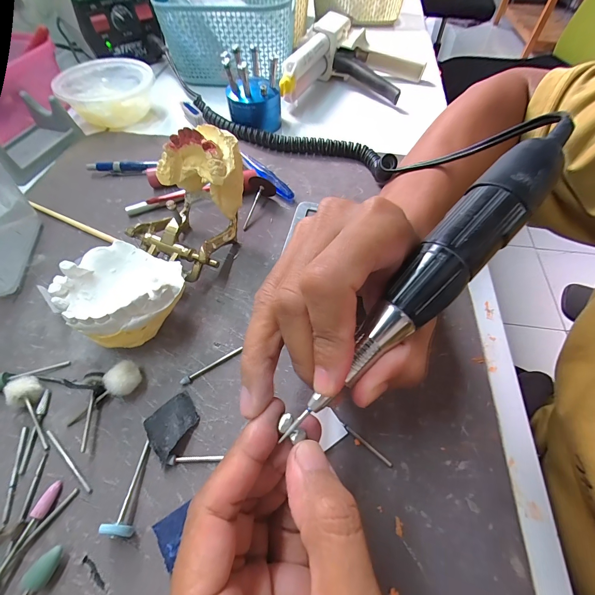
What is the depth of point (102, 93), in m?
0.34
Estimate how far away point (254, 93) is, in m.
0.30
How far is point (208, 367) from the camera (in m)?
0.19
